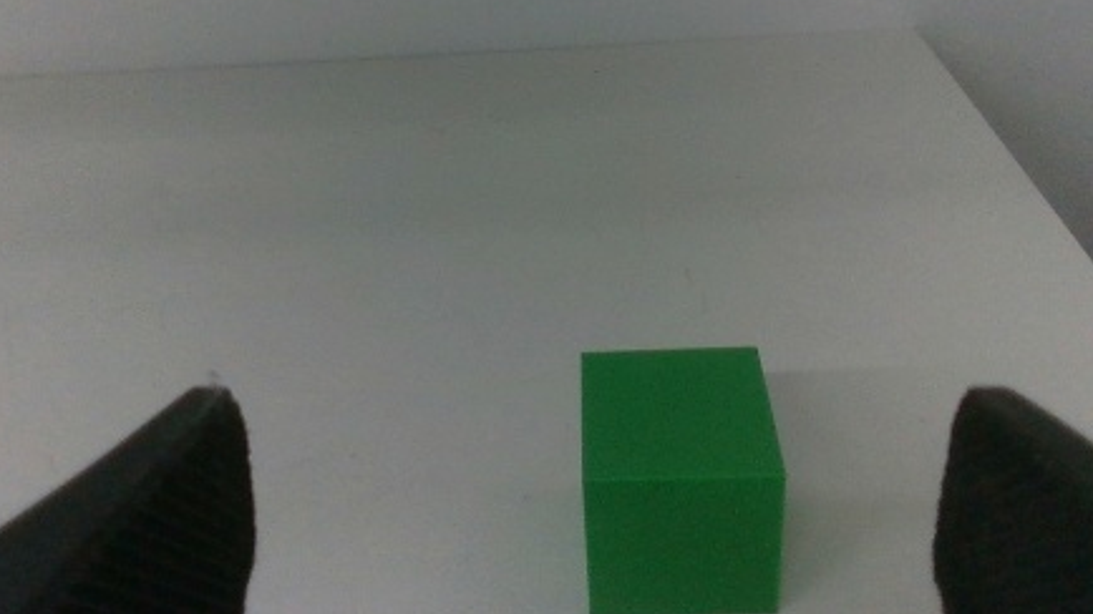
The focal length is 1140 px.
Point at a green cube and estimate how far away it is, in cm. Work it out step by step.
Position in the image: (681, 444)
Endpoints: (585, 485), (784, 479)
Size in pixels = √((784 - 585)² + (485 - 479)²) = 199 px
True size ≈ 5.0 cm
Distance from the camera = focal length × true size / size in pixels = 1140 × 5.0 / 199 = 28.6 cm
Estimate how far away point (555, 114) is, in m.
0.581
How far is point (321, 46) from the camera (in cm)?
65.1
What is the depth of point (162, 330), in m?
0.438
